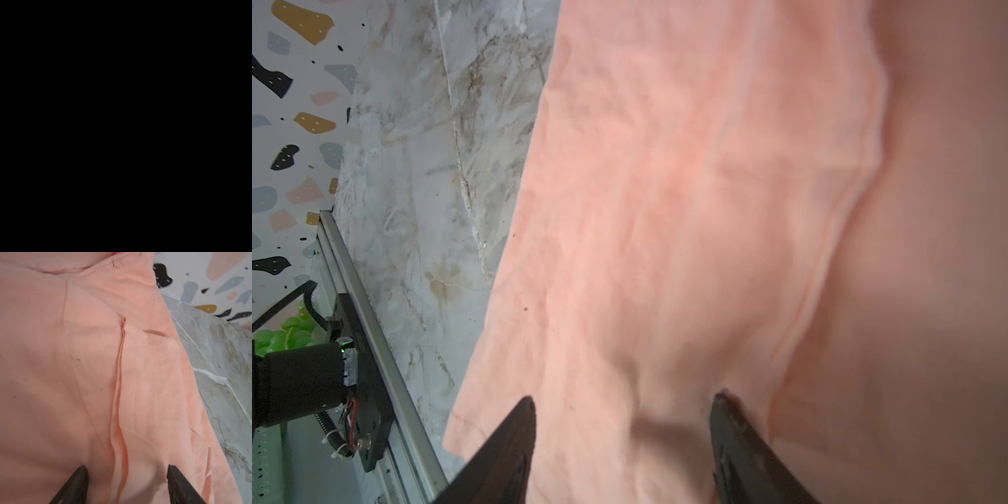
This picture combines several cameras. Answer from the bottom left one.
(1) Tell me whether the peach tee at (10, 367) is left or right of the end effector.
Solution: left
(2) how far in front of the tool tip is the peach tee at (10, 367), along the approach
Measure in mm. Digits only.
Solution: 25
